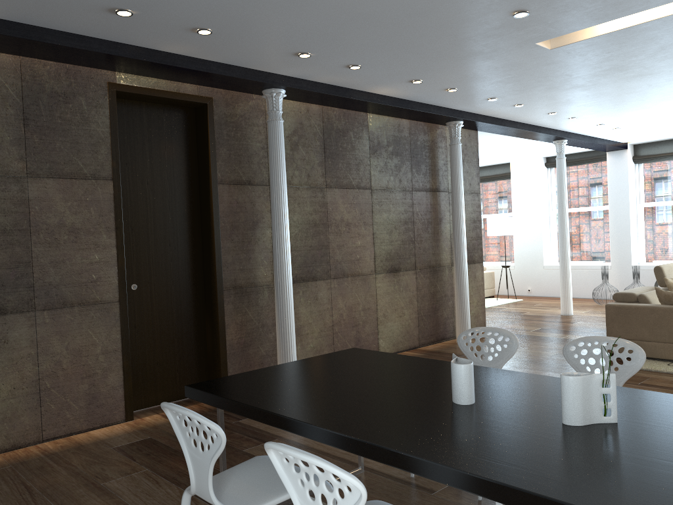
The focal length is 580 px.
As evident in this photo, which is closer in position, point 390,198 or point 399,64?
point 399,64

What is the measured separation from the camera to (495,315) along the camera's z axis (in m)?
9.98

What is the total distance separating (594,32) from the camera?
481 cm

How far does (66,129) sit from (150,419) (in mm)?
2447

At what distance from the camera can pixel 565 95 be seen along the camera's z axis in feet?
22.4

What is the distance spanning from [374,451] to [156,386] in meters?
3.79

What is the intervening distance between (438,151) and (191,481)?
20.5 feet

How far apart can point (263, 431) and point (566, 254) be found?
22.6 feet

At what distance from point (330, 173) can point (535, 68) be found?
233cm

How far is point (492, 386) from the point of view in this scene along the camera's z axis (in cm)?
263

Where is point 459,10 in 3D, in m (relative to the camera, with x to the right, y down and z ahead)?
(0.87, -1.70, 4.11)

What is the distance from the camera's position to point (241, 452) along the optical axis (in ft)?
13.1

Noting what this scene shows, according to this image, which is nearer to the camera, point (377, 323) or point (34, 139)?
point (34, 139)

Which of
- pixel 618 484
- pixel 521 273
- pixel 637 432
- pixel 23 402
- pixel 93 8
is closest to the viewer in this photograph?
pixel 618 484

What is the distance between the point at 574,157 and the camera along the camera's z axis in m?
12.2

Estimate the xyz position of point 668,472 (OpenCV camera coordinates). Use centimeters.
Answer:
(93, 61, 163)

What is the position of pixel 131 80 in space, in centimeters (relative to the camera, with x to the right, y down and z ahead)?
(-173, -145, 492)

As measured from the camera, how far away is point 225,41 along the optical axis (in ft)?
14.7

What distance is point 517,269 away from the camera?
12.9m

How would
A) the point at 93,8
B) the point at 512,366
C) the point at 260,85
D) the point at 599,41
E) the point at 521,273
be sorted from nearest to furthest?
the point at 93,8 < the point at 599,41 < the point at 260,85 < the point at 512,366 < the point at 521,273

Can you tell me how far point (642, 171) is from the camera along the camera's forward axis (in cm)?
1127

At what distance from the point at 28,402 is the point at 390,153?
15.4 ft

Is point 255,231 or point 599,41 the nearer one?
point 599,41
